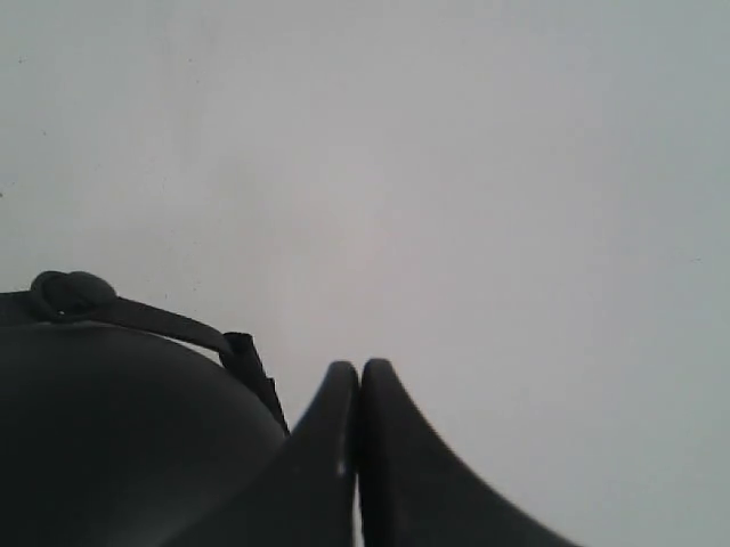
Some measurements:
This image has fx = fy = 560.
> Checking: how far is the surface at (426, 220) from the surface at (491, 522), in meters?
approximately 0.526 meters
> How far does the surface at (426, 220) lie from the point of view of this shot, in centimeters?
approximately 58.3 centimeters
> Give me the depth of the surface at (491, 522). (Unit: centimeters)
approximately 6.4 centimeters
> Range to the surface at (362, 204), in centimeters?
approximately 59.3 centimeters
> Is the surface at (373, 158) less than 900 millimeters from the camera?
yes
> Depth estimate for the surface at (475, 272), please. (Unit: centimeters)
approximately 58.5 centimeters
